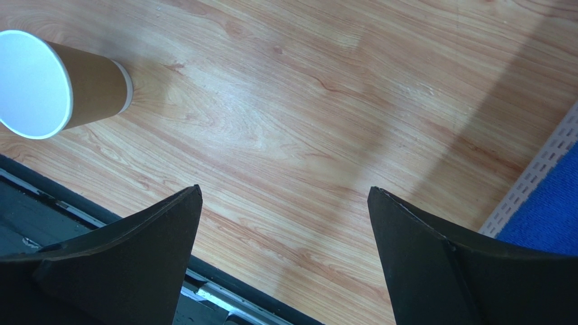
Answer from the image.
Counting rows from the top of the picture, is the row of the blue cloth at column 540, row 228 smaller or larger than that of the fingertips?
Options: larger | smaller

larger

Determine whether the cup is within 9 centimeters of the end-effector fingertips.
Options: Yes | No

No

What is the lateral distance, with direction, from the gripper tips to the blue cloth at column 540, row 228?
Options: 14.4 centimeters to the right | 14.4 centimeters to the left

14.4 centimeters to the right

